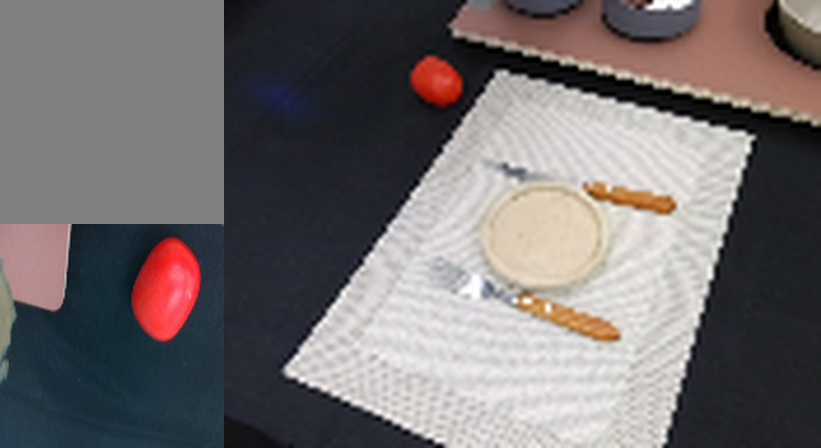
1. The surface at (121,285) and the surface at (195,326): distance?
around 8.0 cm
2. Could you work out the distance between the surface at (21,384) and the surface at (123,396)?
around 11.7 cm
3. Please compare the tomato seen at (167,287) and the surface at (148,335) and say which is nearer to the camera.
the tomato seen at (167,287)
